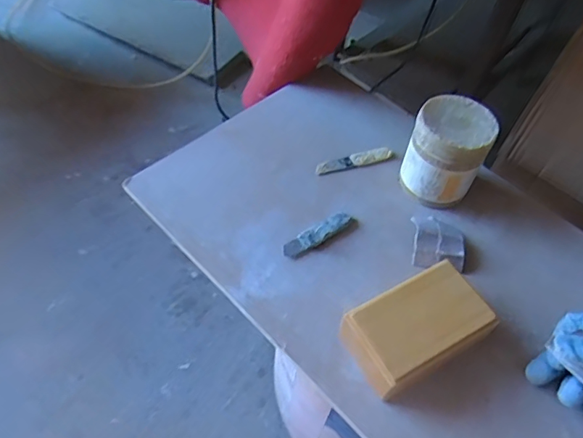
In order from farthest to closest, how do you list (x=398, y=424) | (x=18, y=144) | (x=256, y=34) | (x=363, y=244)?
(x=18, y=144), (x=256, y=34), (x=363, y=244), (x=398, y=424)

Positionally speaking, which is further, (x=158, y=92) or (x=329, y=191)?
(x=158, y=92)

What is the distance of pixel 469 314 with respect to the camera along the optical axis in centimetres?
44.0

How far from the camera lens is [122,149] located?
1.13 metres

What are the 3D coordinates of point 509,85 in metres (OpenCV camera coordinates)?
(0.604, -0.371, 1.319)

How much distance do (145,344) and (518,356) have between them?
2.053 feet

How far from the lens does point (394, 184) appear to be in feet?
1.95

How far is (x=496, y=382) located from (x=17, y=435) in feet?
2.44

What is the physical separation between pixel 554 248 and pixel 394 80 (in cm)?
64.4

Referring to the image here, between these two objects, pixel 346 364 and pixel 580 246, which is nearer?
pixel 346 364

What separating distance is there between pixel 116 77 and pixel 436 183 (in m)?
1.08

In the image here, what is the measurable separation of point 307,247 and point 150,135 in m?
0.77

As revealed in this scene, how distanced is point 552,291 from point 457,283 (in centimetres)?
14.1

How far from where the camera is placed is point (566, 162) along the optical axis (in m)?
0.69

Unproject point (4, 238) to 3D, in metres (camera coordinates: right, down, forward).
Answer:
(-0.598, 0.042, 0.991)

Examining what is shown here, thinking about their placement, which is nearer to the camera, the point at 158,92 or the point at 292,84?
the point at 292,84

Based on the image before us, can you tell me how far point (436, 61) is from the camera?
3.457 ft

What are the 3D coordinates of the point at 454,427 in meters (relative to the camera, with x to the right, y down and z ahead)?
(0.145, 0.186, 0.425)

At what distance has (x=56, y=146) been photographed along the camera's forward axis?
1125 millimetres

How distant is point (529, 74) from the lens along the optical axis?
127.4 centimetres

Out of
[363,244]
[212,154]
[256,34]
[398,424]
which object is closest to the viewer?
[398,424]

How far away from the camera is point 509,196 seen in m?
0.59

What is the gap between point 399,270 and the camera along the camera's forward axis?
20.40 inches
